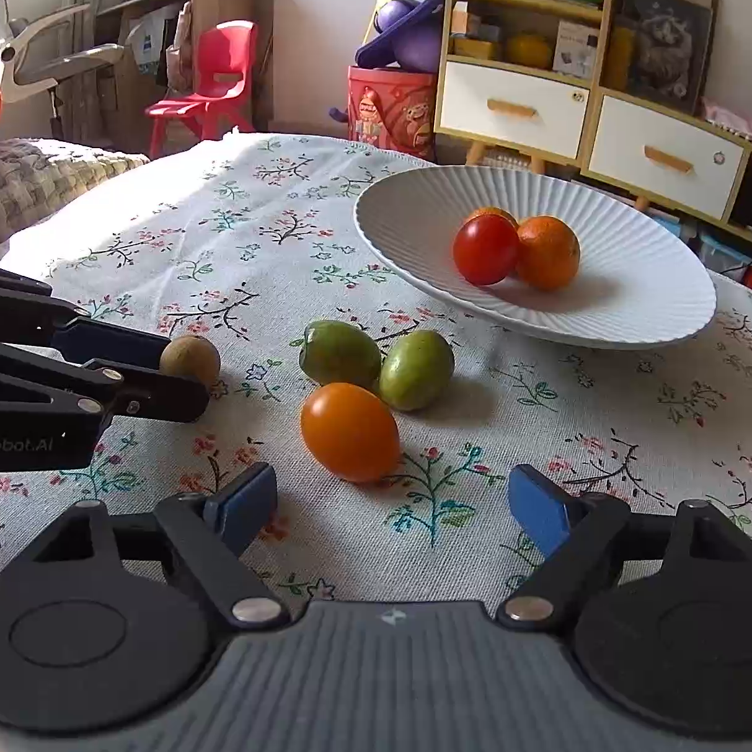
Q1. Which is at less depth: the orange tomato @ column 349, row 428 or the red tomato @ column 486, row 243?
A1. The orange tomato.

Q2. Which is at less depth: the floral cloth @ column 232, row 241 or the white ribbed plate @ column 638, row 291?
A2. The white ribbed plate.

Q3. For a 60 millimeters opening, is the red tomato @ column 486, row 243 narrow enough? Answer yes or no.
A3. Yes.

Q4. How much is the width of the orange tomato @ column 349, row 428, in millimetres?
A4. Roughly 38 millimeters.

